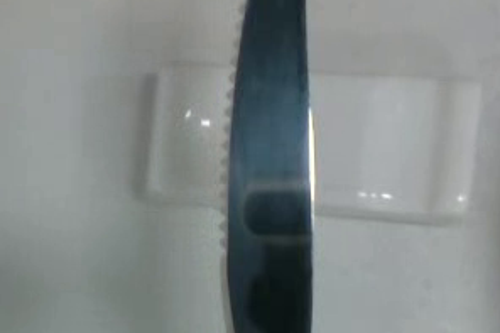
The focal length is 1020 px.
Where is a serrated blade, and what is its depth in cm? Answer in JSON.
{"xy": [267, 200], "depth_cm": 18.1}
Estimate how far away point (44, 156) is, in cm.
26.4
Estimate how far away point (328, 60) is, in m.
0.251
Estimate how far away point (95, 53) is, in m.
0.262
